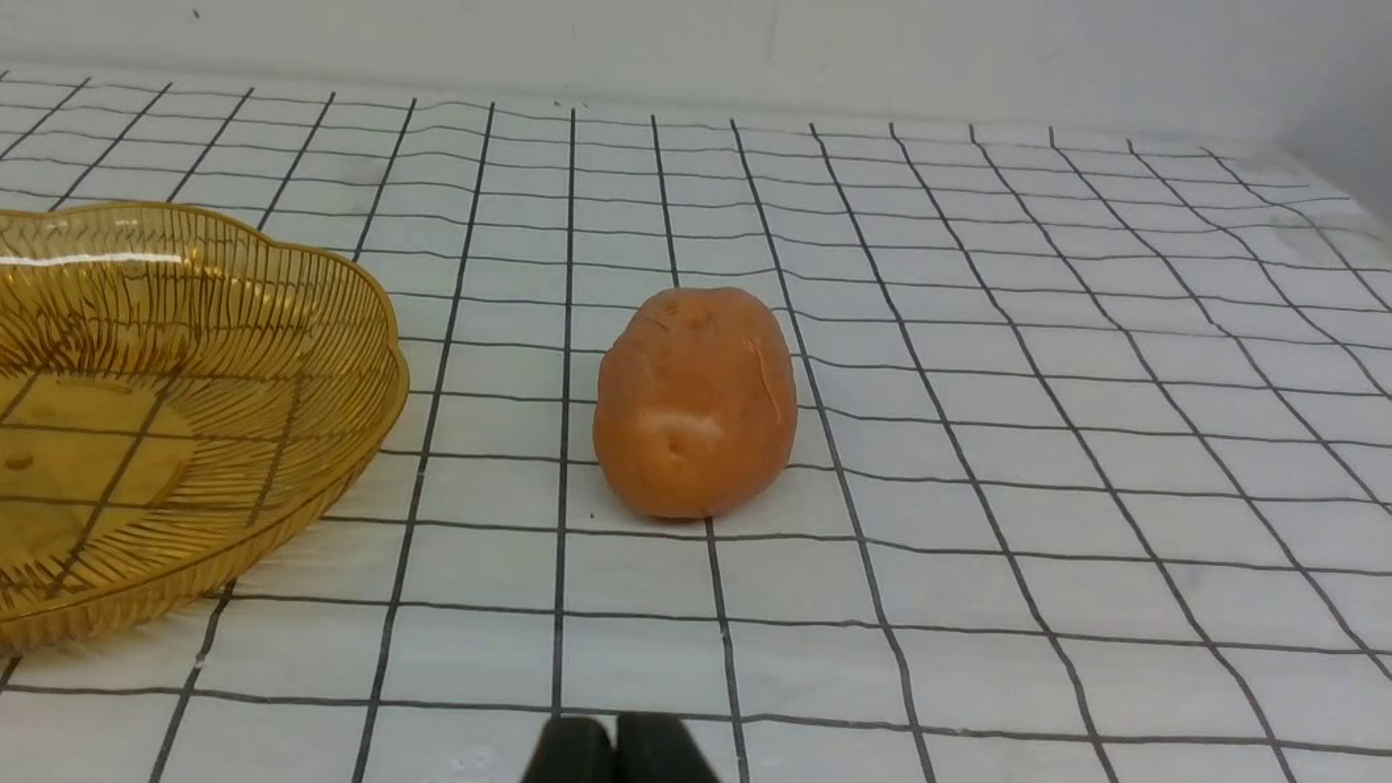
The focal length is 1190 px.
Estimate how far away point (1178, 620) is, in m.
0.358
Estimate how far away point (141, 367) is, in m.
0.440
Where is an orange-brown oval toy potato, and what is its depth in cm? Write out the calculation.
Location: (694, 400)
Endpoints: (596, 404), (796, 404)
Span in pixels = 796 - 596 = 200 px
Real span ≈ 6.3 cm
Distance from the camera = focal length * real span / span in pixels = 1190 * 6.3 / 200 = 37.5 cm
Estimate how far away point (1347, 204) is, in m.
0.677
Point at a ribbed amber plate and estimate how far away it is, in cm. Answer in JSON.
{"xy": [9, 421], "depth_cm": 40.6}
